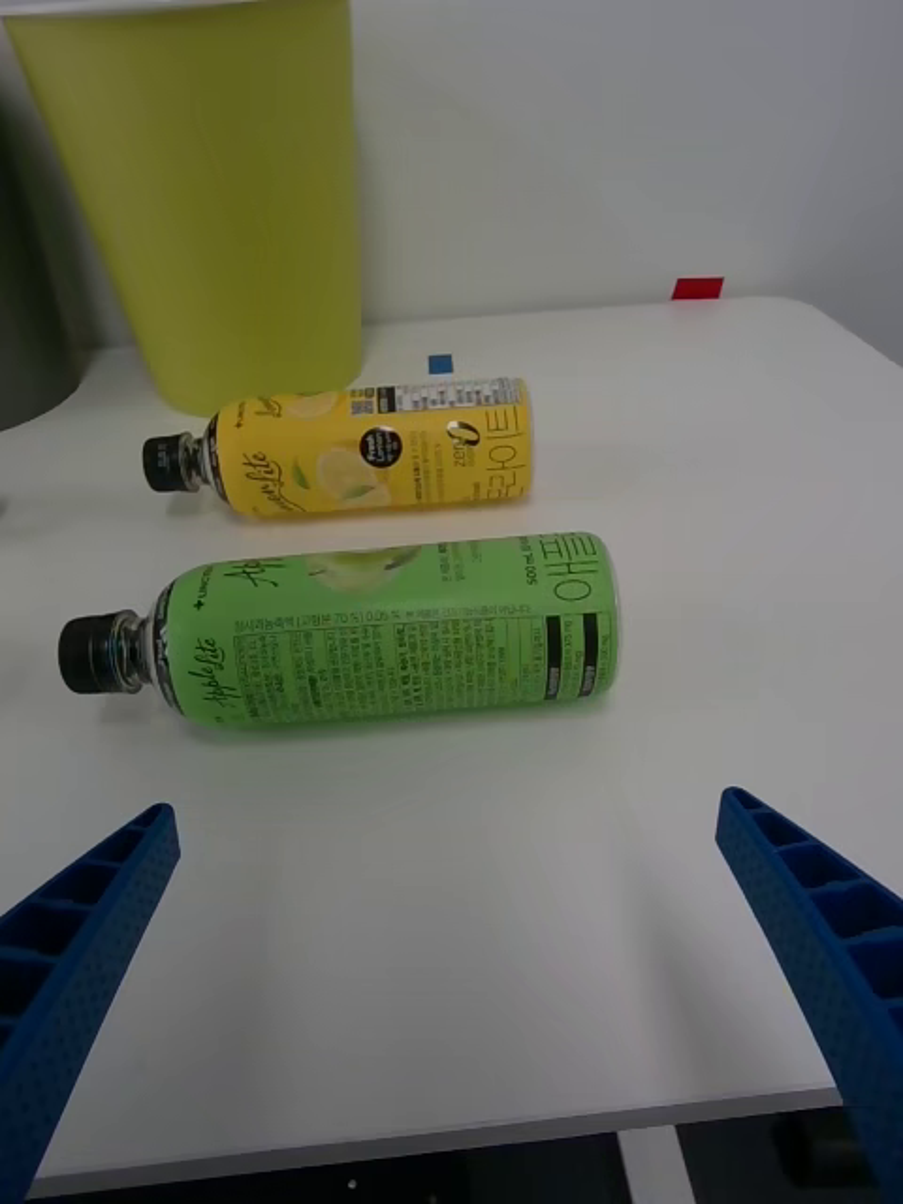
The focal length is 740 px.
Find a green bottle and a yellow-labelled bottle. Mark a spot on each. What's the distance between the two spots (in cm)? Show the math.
Green bottle: at (388, 629), depth ≈ 25.4 cm
Yellow-labelled bottle: at (367, 452), depth ≈ 37.1 cm
Offset in the image plane ≈ 8.7 cm
Depth offset = 37.1 − 25.4 = 11.7 cm
Straight-line distance = √(offset in the image plane² + depth offset²) = √(8.7² + 11.7²) = 14.6 cm
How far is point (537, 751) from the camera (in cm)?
27.7
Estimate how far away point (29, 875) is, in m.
0.247
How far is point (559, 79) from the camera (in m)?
0.549
